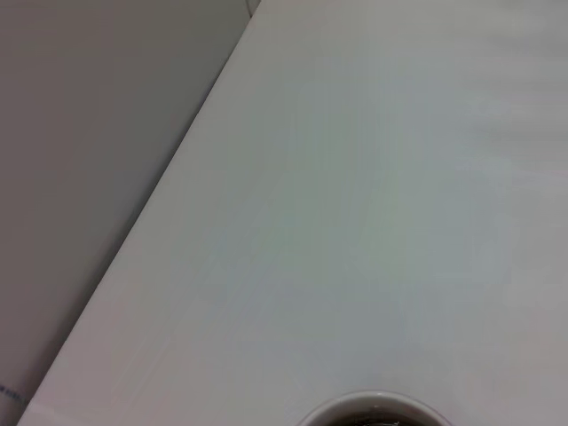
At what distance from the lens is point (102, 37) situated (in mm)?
364

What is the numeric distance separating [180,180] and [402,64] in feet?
0.69

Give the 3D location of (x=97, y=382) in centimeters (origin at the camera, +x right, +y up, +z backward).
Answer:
(-11.7, -10.8, -35.3)

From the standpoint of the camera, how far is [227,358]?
34.3 centimetres

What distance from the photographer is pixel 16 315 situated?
341 mm

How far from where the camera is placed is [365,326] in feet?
1.10

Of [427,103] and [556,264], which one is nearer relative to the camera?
[556,264]

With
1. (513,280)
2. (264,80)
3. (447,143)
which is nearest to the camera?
(513,280)

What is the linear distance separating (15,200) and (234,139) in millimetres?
186

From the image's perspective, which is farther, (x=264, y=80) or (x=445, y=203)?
(x=264, y=80)

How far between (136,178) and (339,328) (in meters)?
0.20

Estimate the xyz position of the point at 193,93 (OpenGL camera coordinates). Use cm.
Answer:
(-7.5, 10.7, -47.6)

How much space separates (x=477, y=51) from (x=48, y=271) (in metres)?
0.37

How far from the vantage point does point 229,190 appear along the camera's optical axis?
16.68 inches

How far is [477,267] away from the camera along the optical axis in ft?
1.12

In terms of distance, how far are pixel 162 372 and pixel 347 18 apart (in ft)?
1.18

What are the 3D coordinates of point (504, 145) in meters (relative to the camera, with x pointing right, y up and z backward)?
(0.163, 0.050, -0.392)

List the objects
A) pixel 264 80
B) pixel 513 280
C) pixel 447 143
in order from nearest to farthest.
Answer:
pixel 513 280, pixel 447 143, pixel 264 80

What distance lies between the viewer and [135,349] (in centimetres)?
36.1

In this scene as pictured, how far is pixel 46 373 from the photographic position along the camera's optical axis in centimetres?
36.7

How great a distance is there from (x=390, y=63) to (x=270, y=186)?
0.16 metres

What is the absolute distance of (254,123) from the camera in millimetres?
461

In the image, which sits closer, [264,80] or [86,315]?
[86,315]
